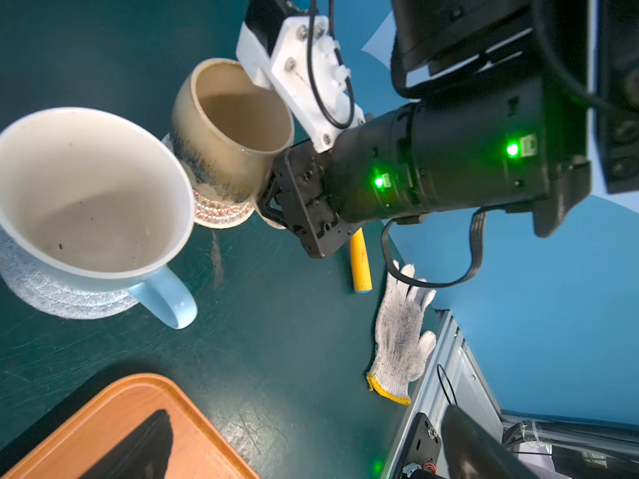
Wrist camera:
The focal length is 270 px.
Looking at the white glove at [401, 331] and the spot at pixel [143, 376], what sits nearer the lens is the spot at pixel [143, 376].
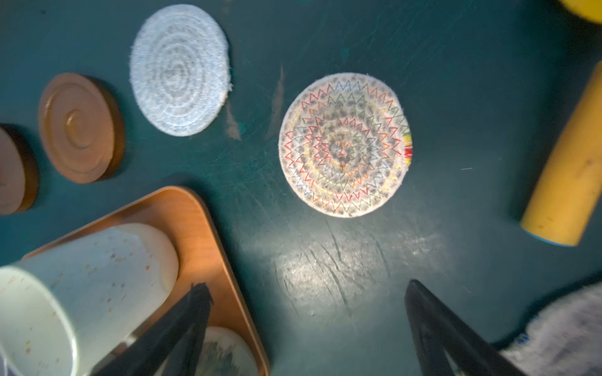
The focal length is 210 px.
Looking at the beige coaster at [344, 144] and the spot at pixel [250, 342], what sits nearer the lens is the beige coaster at [344, 144].
